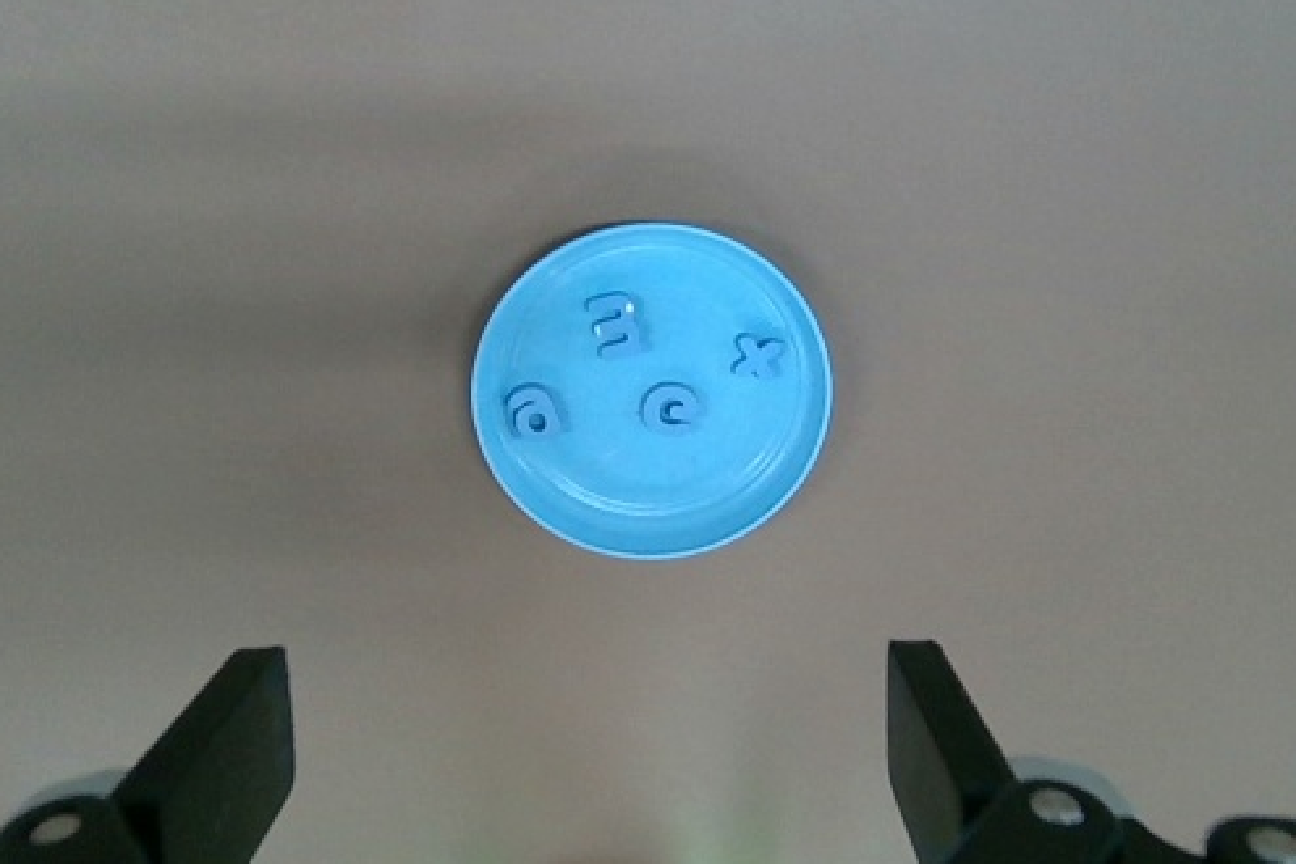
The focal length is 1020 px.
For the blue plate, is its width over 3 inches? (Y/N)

Y

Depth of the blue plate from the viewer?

The blue plate sits 22.6 inches from the camera.

